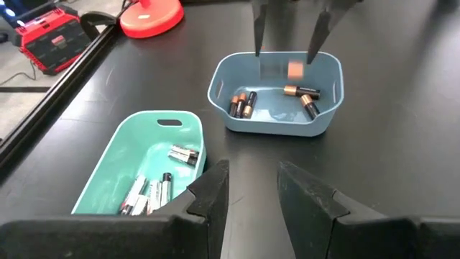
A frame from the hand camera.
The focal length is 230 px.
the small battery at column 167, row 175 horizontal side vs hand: left
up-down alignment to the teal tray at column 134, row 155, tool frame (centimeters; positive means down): 7.5
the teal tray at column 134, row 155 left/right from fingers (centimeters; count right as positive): -13.5
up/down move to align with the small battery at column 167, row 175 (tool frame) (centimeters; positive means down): 9.2
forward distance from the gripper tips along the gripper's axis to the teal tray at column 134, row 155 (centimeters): 17.2
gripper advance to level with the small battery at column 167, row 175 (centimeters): 15.2
